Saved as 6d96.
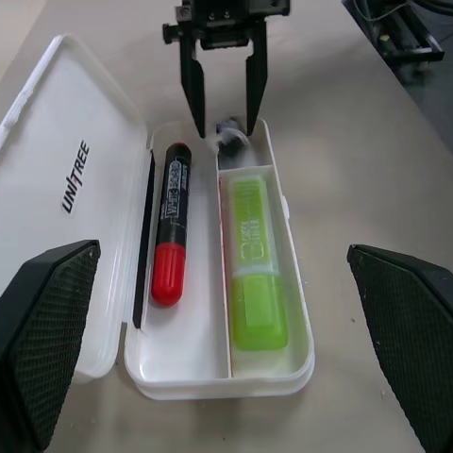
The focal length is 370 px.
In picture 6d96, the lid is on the left.
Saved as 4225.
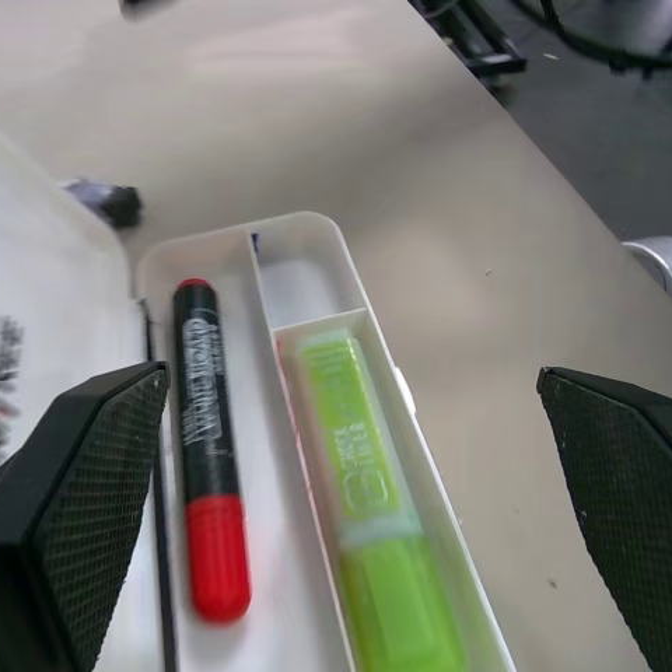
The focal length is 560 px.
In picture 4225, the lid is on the left.
